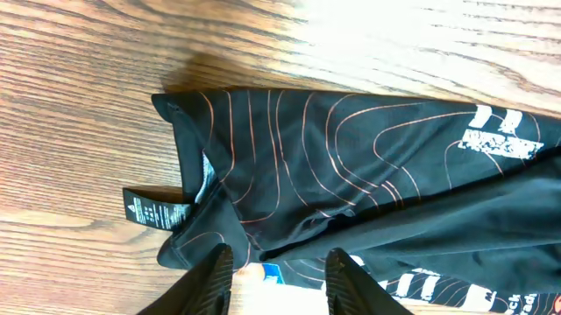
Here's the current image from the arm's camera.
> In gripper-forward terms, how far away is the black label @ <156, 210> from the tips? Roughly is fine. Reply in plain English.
The black label @ <156, 210> is 9 centimetres ahead.
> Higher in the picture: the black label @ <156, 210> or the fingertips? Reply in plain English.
In the picture, the black label @ <156, 210> appears higher than the fingertips.
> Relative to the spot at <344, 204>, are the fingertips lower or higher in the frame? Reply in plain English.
The fingertips are lower in the frame.
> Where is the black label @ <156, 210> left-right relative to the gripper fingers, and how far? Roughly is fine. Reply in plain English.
Roughly 9 centimetres to the left for the black label @ <156, 210>.
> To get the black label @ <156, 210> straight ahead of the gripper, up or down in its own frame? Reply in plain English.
For pointing at the black label @ <156, 210>, the required vertical shift in the gripper's own frame is down.
